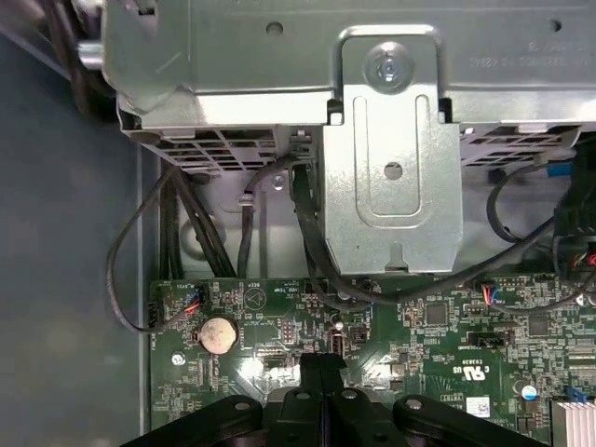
> If a function returns true when its first argument is nearer the camera, does `check(the metal drive cage, the coin battery at (219,331))` return true?
yes
> If the picture were gradually cropped from its right side, which of the coin battery at (219,331) or the metal drive cage would survive longer?
the coin battery
> Which word wrongly describes where the coin battery at (219,331) is relative to the metal drive cage, right or left?
right
> If each object's y is its pixel distance from the top edge of the image, which is farther from zero, the coin battery at (219,331) or the metal drive cage?
the coin battery
> If both were the same real size, which would look smaller in the photo: the coin battery at (219,331) or the metal drive cage?
the coin battery
